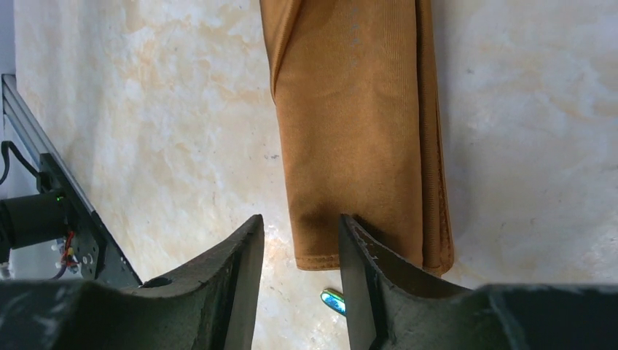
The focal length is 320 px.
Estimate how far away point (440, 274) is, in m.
0.137
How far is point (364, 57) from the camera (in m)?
0.136
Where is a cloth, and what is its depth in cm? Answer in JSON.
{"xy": [350, 47], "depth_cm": 14.0}
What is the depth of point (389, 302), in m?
0.063
